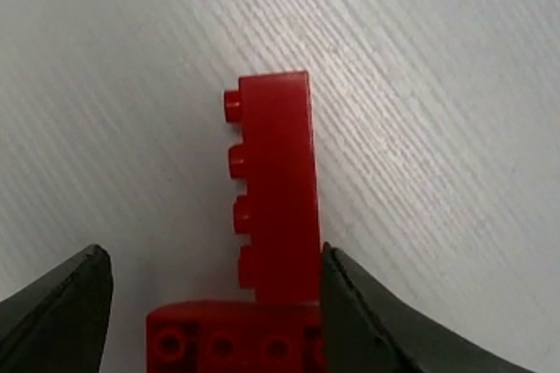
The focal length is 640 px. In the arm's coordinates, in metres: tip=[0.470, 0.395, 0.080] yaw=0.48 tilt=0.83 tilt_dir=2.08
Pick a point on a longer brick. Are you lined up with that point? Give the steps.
Longer brick: pixel (271, 184)
Going straight down, the gripper lands at: (226, 231)
Error right in the picture ≈ 0.015 m
Error up in the picture ≈ 0.017 m
Picture right, in the arm's axes = (cos(yaw), sin(yaw)) = (cos(0.48), sin(0.48)) = (0.887, 0.462)
Picture up, in the arm's axes = (-sin(yaw), cos(yaw)) = (-0.462, 0.887)
Move = error right × picture right + error up × picture up = 0.015 × (0.887, 0.462) + 0.017 × (-0.462, 0.887) = (0.005, 0.022) m
New position = tip + move = (0.470, 0.395) + (0.005, 0.022) = (0.475, 0.417) m
Distance to move = √(0.005² + 0.022²) = 0.023 m
Lined up (within 0.02 m)? 0.023 ≥ 0.02, so no
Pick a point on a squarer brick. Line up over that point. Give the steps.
Squarer brick: pixel (232, 370)
Going straight down, the gripper lands at: (226, 231)
Error right in the picture ≈ 0.003 m
Error up in the picture ≈ -0.040 m
Picture right, in the arm's axes = (cos(yaw), sin(yaw)) = (cos(0.48), sin(0.48)) = (0.887, 0.462)
Picture up, in the arm's axes = (-sin(yaw), cos(yaw)) = (-0.462, 0.887)
Move = error right × picture right + error up × picture up = 0.003 × (0.887, 0.462) + (-0.040) × (-0.462, 0.887) = (0.021, -0.034) m
New position = tip + move = (0.470, 0.395) + (0.021, -0.034) = (0.491, 0.361) m
Distance to move = √(0.021² + (-0.034)²) = 0.040 m
Lined up before the move (within 0.02 m)? 0.040 ≥ 0.02, so no
